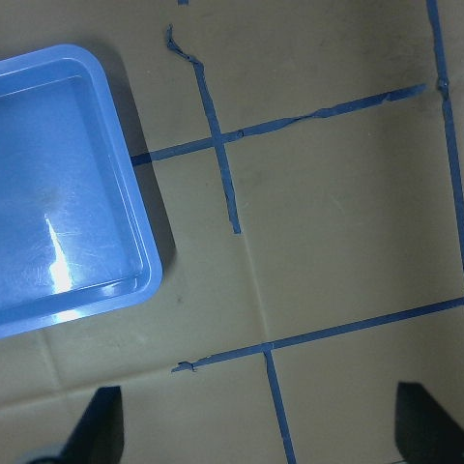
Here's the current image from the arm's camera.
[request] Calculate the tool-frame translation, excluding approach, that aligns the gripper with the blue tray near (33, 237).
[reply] Correction is 0.219 m to the left and 0.016 m up.
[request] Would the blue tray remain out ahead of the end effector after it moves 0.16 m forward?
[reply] Yes.
